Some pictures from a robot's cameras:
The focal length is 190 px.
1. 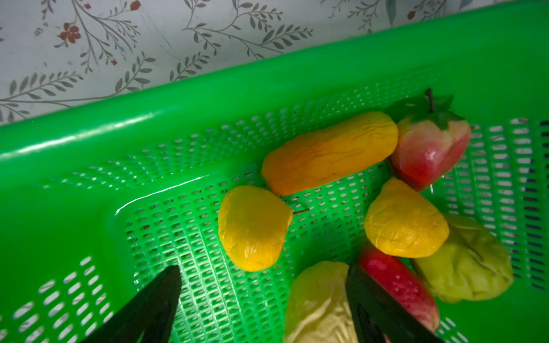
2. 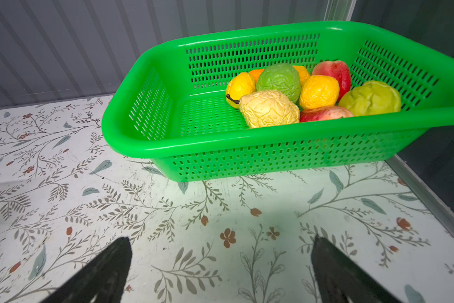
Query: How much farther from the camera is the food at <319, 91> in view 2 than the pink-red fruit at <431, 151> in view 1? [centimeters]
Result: 11.4
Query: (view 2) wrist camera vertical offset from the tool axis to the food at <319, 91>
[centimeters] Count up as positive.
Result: +2.6
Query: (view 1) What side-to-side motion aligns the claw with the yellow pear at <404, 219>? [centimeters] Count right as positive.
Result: +10.9
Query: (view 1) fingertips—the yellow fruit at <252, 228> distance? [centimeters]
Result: 3.5
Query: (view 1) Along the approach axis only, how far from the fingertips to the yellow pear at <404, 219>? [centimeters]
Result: 5.2
